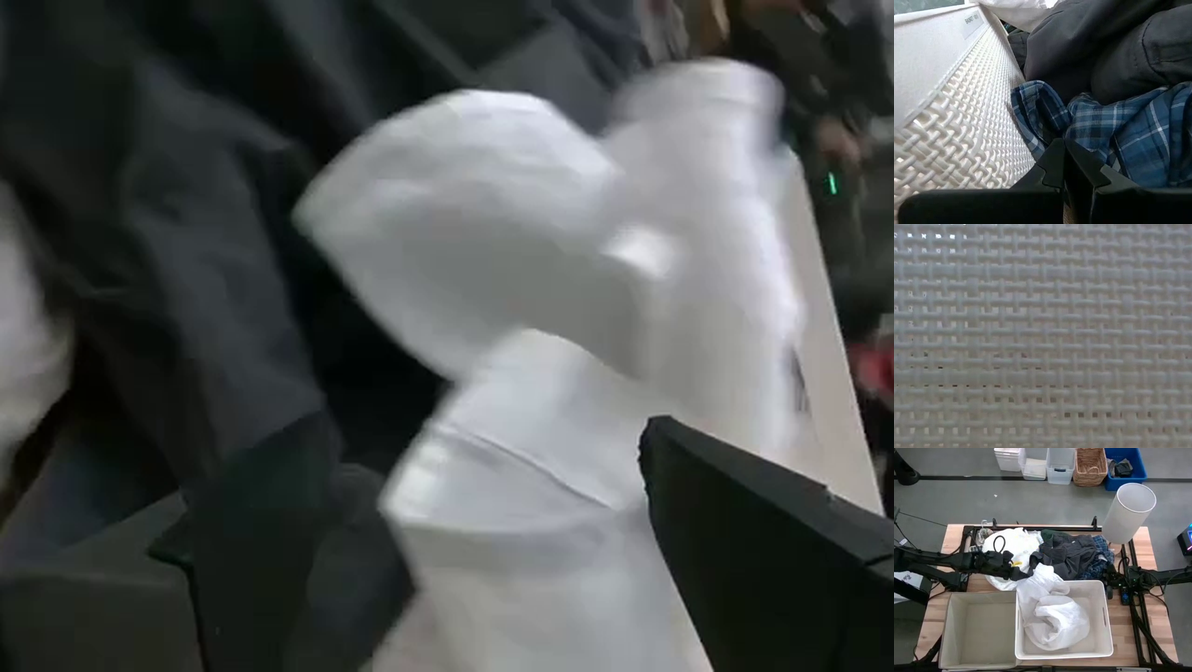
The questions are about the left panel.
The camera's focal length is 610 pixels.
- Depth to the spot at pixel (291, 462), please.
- I'd say 8.4 centimetres.
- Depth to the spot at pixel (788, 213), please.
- I'd say 39.9 centimetres.
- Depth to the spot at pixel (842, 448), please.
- I'd say 42.5 centimetres.
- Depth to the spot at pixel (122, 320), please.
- I'd say 15.9 centimetres.
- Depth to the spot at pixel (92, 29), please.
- I'd say 14.7 centimetres.
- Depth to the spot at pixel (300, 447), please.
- I'd say 8.9 centimetres.
